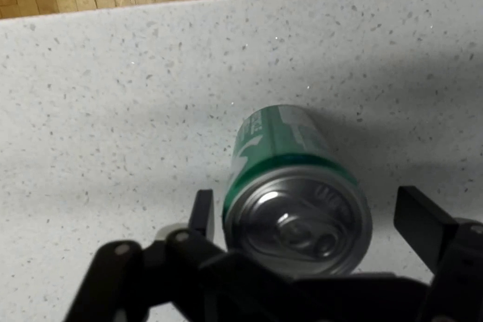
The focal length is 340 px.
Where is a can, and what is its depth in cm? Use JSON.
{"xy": [296, 217], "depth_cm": 12.5}
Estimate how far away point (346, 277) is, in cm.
9.7
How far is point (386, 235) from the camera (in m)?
0.243
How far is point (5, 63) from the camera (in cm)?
20.6
